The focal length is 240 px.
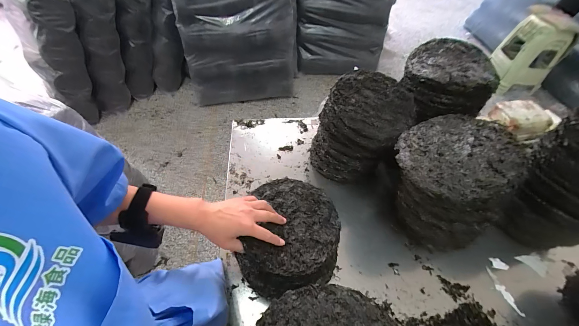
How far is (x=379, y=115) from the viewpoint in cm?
55.2

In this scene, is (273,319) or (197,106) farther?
(197,106)

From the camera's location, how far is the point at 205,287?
0.381m

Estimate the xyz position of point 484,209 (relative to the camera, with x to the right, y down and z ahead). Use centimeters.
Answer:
(36.1, 8.6, 45.3)

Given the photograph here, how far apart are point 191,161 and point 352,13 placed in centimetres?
189.3

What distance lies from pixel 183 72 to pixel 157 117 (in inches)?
18.43

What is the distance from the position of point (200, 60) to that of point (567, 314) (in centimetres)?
228.4

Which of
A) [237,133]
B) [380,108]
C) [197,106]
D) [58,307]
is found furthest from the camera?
[197,106]

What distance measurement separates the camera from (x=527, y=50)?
6.582 feet

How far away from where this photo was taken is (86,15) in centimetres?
169.7

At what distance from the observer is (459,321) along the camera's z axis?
0.529m

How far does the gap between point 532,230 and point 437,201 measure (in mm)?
337

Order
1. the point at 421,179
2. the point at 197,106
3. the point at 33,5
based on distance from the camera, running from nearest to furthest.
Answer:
the point at 421,179 < the point at 33,5 < the point at 197,106

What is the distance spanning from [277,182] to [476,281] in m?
0.534

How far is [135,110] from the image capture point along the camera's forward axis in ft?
7.233

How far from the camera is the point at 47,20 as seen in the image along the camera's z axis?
56.71 inches

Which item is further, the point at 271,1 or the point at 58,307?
the point at 271,1

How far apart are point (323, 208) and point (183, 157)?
5.192ft

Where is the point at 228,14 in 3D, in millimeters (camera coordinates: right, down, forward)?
(-440, -1064, 1757)

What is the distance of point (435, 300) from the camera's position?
0.561 metres

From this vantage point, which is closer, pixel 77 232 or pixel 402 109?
pixel 77 232

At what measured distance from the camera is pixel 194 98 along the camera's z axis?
2.316 meters

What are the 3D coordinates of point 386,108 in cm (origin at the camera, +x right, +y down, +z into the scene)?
(22.2, -12.4, 56.0)
